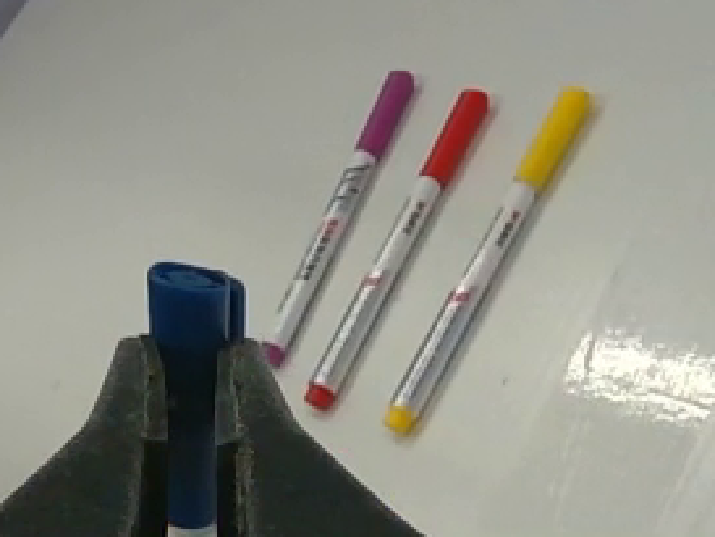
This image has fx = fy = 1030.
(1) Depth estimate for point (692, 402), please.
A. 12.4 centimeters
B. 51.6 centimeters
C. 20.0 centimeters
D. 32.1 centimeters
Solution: D.
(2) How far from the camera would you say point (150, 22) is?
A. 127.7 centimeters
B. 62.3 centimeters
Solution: B.
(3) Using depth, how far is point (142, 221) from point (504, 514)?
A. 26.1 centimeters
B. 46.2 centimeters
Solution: A.
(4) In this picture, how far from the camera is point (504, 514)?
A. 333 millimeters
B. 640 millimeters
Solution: A.
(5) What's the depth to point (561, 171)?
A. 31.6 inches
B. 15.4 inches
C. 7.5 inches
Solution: B.
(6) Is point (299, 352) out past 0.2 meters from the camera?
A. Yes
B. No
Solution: A.
